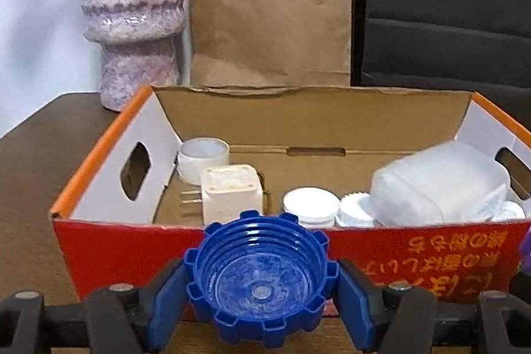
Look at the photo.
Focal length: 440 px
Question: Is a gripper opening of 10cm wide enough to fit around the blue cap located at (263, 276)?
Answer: yes

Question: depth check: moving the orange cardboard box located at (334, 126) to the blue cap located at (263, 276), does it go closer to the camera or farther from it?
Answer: closer

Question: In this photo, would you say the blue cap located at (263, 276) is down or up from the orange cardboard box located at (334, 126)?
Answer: down

